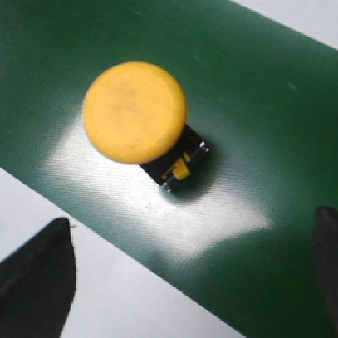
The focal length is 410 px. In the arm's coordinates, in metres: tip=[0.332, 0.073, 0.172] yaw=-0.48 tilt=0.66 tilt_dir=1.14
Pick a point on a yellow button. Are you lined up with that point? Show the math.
Yellow button: at (134, 113)
Where the gripper would land if it went straight down: (205, 251)
Offset right in the image: about -0.021 m
Offset up in the image: about 0.044 m
Image right, in the arm's axes = (cos(yaw), sin(yaw)) = (cos(-0.48), sin(-0.48)) = (0.887, -0.462)
Image up, in the arm's axes = (-sin(yaw), cos(yaw)) = (0.462, 0.887)
Move = offset right * image right + offset up * image up = -0.021 * (0.887, -0.462) + 0.044 * (0.462, 0.887) = (0.002, 0.049) m
New position = tip + move = (0.332, 0.073) + (0.002, 0.049) = (0.334, 0.122) m
Distance to move = sqrt(0.002^2 + 0.049^2) = 0.049 m
Lined up (within 0.02 m)? 0.049 >= 0.02, so no
